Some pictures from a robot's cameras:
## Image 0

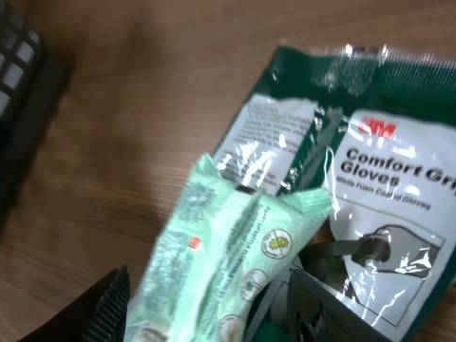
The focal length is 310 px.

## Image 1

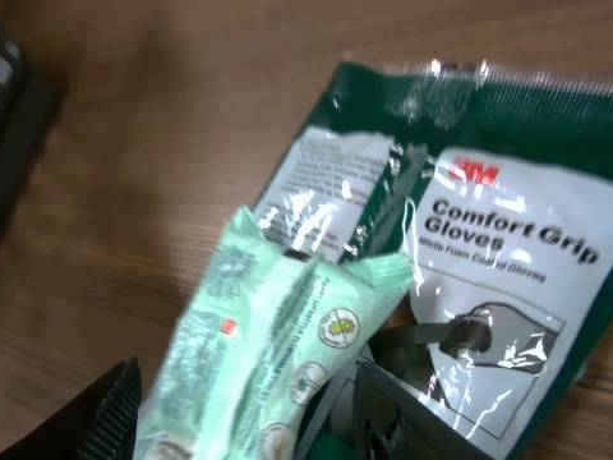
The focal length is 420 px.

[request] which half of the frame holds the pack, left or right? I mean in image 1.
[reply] right
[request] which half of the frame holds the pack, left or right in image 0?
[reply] right
